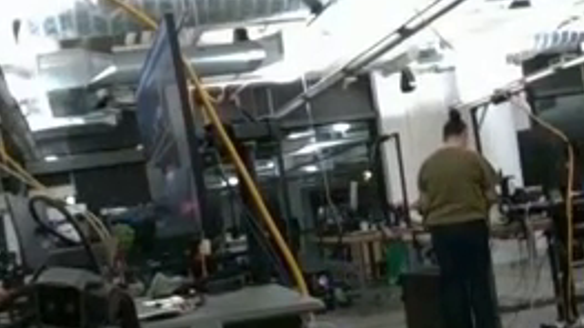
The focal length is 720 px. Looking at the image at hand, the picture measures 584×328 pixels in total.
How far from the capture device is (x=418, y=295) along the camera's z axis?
464.0 centimetres

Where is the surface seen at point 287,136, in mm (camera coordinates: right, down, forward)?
(-52, -199, 5445)

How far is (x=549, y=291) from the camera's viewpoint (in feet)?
15.839

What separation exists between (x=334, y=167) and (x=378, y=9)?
1.247m

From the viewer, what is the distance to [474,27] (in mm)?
5495

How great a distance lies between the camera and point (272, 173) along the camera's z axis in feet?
17.759

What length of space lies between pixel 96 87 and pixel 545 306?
339.3 centimetres

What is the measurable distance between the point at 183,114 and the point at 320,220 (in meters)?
4.330

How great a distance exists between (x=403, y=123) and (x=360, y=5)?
112.2 centimetres

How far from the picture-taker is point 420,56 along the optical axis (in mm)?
5567

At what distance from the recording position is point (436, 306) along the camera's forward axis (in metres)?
4.474

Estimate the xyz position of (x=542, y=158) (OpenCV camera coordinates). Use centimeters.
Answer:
(150.6, -2.1, 460.4)

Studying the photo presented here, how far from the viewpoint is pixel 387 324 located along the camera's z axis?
5.275 m

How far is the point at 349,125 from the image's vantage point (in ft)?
18.033

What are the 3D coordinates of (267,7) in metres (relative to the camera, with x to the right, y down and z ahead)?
(-0.171, -0.976, 4.632)

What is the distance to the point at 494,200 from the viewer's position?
4.274 m
